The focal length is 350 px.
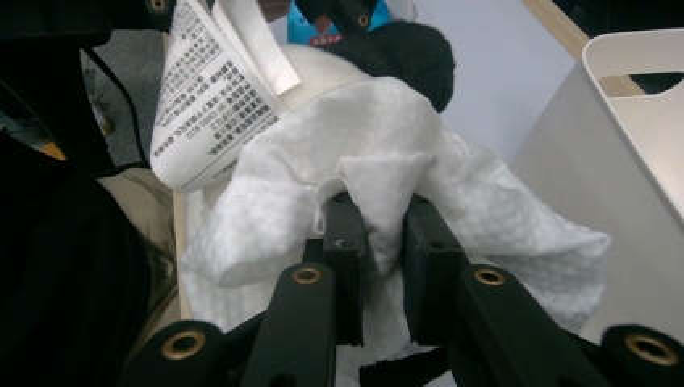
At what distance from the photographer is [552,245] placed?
95 millimetres

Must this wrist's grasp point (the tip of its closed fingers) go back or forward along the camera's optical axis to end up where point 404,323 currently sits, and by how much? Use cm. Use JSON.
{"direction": "back", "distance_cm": 1.9}

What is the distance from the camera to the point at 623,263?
21.1 centimetres

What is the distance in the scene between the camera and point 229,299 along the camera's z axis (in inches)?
3.91

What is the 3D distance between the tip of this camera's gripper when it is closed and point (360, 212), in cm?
2.0

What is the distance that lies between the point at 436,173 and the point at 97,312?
381 mm

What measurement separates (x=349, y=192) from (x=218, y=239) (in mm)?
37

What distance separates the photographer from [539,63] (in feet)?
1.480

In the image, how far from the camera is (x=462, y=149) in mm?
108

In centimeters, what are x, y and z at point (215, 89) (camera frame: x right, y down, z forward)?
(-4.5, -3.7, 12.5)

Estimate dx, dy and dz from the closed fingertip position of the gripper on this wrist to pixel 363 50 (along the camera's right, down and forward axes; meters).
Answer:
(0.001, -0.069, 0.041)

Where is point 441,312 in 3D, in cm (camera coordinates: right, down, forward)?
(2.2, 2.6, 7.6)

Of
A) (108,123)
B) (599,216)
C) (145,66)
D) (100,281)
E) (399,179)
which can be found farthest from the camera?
(145,66)

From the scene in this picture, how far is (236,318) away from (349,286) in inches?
1.61

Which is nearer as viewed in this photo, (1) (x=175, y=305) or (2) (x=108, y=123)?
(1) (x=175, y=305)

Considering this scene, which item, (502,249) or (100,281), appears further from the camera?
(100,281)

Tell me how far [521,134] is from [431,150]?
13.38 inches

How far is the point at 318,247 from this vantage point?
9.1 centimetres

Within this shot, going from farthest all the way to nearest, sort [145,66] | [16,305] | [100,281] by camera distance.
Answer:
[145,66]
[100,281]
[16,305]

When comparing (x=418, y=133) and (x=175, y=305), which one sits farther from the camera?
(x=175, y=305)

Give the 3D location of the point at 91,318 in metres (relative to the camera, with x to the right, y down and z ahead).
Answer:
(-0.243, 0.122, 0.338)

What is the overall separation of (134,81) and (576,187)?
5.133ft

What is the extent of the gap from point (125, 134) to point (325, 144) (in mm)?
1384

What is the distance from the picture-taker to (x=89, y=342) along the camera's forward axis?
0.333 m

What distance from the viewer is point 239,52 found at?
12.1cm

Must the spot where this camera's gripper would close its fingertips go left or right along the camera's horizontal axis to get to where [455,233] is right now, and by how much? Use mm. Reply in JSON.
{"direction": "right", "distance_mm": 24}

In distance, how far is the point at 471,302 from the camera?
0.205ft
